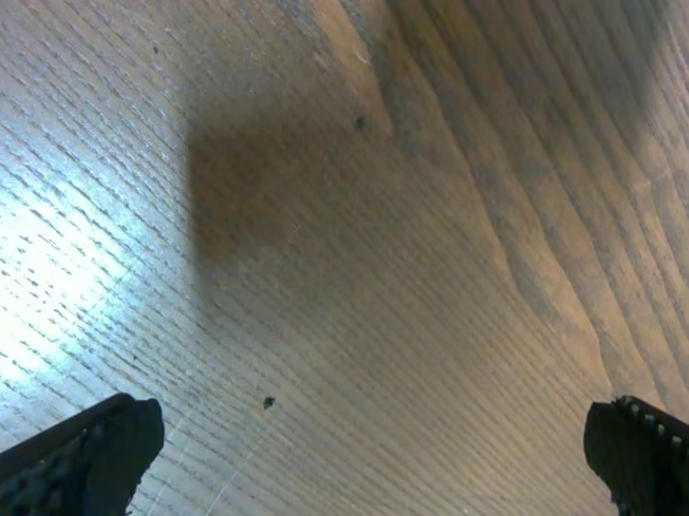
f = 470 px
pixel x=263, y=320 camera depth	16 cm.
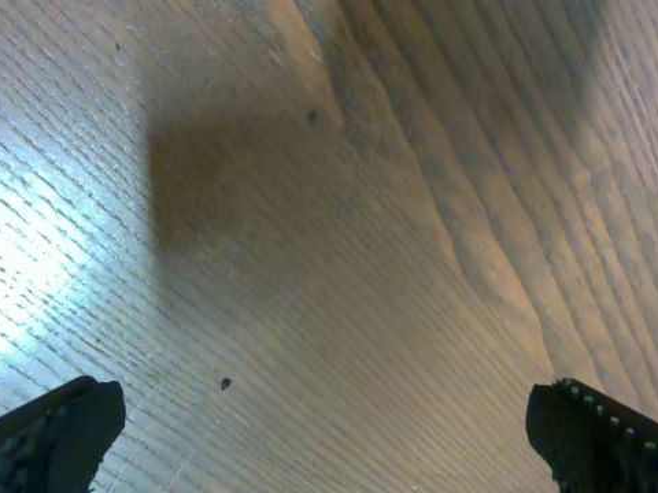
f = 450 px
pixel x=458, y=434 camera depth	21 cm.
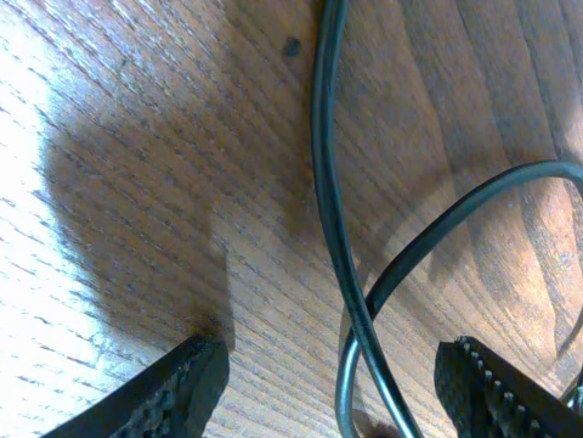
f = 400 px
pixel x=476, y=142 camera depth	10 cm.
